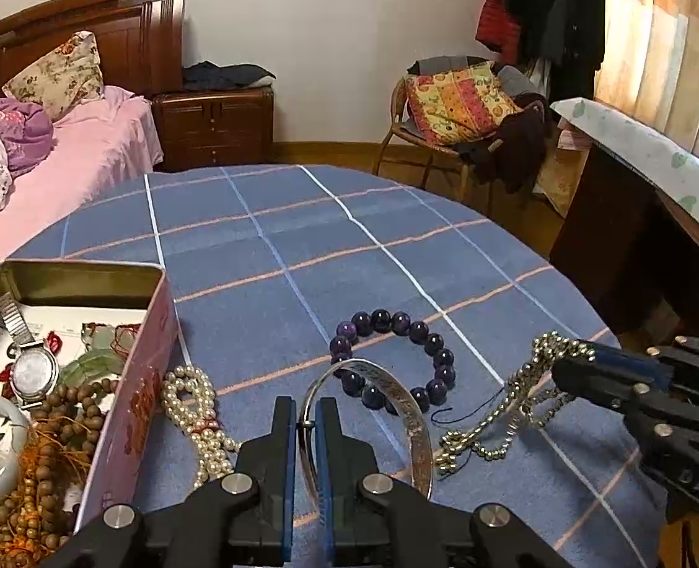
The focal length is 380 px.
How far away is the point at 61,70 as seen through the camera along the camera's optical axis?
1.07 meters

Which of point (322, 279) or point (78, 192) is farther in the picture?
point (78, 192)

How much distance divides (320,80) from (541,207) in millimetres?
1463

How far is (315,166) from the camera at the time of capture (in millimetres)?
451

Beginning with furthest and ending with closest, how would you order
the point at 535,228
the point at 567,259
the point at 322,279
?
1. the point at 535,228
2. the point at 567,259
3. the point at 322,279

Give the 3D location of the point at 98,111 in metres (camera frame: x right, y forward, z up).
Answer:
(-0.945, 1.140, 0.703)

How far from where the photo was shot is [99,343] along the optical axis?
0.20m

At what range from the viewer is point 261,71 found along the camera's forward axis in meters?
1.60

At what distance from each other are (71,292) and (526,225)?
6.579 feet

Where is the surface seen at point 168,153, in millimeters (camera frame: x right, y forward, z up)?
(-785, 1491, 598)

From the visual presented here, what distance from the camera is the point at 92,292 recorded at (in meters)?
0.22

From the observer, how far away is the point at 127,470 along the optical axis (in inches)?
5.54

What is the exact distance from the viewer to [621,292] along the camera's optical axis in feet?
3.49

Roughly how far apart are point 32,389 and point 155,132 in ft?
4.97

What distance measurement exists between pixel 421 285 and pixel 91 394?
249 mm

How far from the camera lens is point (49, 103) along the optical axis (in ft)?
3.42

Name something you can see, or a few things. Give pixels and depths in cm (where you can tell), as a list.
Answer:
- blue check cloth (359, 254): 32.7 cm
- open tin (149, 378): 18.1 cm
- watch (32, 367): 16.3 cm
- pearl string (198, 415)
- gold bead chain (514, 410)
- purple bead bracelet (396, 353)
